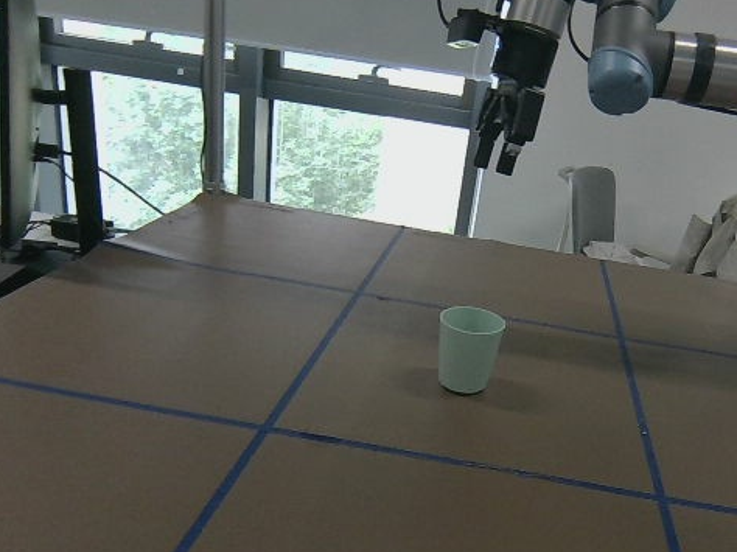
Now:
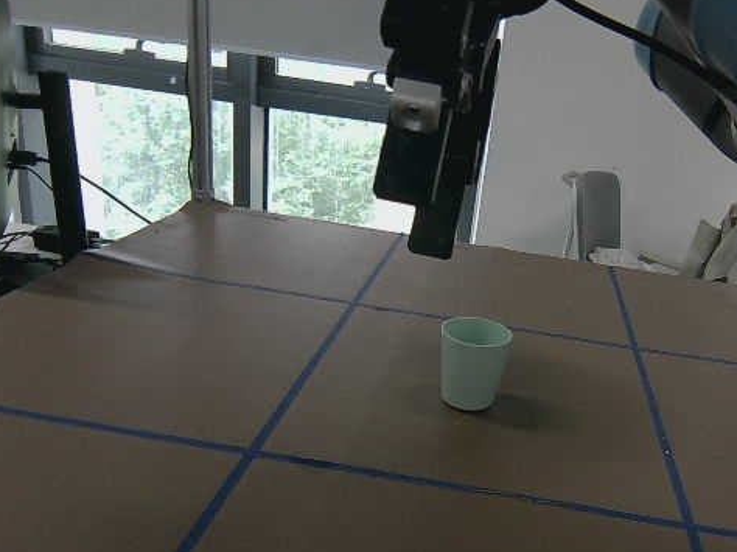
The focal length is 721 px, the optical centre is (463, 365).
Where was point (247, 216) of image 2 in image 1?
[256, 208]
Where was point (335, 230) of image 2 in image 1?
[339, 222]
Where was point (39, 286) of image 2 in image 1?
[64, 274]
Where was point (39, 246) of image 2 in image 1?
[56, 234]
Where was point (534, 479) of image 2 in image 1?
[521, 455]
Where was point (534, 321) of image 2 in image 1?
[526, 311]
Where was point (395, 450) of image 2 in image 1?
[396, 427]
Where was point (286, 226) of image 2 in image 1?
[293, 218]
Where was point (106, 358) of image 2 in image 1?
[130, 340]
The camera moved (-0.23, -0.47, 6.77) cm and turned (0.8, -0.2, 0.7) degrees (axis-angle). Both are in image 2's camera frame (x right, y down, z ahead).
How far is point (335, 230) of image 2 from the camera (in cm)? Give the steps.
Match in image 1: (339, 222)
Lens distortion: small
Without the rotation = (339, 222) rotated by (-0.8, 0.2, -0.7) degrees = (340, 234)
Parallax in x = 340 - 335 = 5 px, too small to triangulate
Depth ≈ 131.6 cm
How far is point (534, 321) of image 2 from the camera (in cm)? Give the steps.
Match in image 1: (526, 311)
Lens distortion: small
Without the rotation = (526, 311) rotated by (-0.8, 0.2, -0.7) degrees = (528, 320)
Parallax in x = 528 - 534 = -6 px, too small to triangulate
Depth ≈ 105.4 cm
